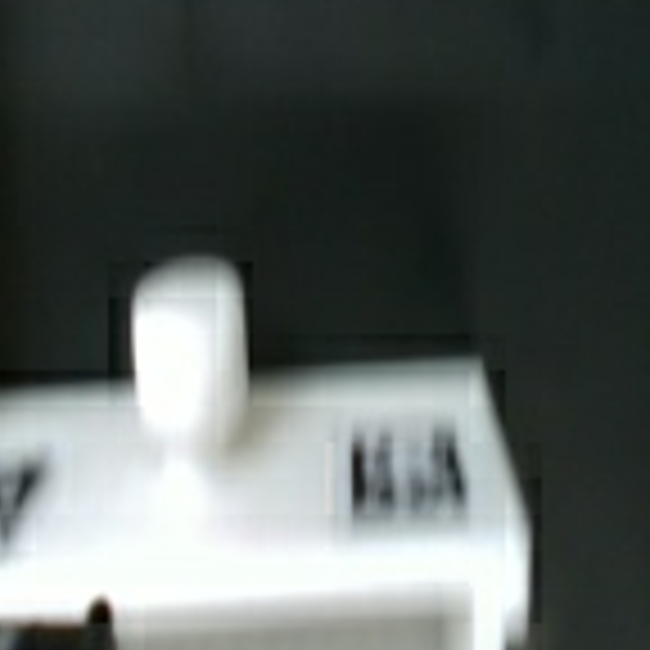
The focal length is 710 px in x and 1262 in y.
Query: Point (x=115, y=358) — depth?
A: 17 mm
B: 153 mm
C: 35 mm
D: 73 mm
Result: B
Query: Say which is more distant from the camera: point (x=431, y=485) or point (x=354, y=625).
A: point (x=354, y=625)
B: point (x=431, y=485)
Result: A
Query: Distance of the small rounded white knob at (x=187, y=358) from the lens?
A: 77 mm
B: 118 mm
Result: B
Query: Is point (x=101, y=476) nearer than 200 mm to the camera or not?
A: Yes
B: No
Result: A
Query: What is the distance between point (x=431, y=485) and the small rounded white knob at (x=187, y=358), measured point to point?
A: 91 mm
B: 43 mm
Result: B
Query: Estimate how far point (x=173, y=151) lies from point (x=598, y=227) in the physical scene.
A: 87 mm
B: 136 mm
Result: A
Query: what is distance of point (x=173, y=151) to the camera
A: 99 mm
B: 145 mm
C: 68 mm
Result: B
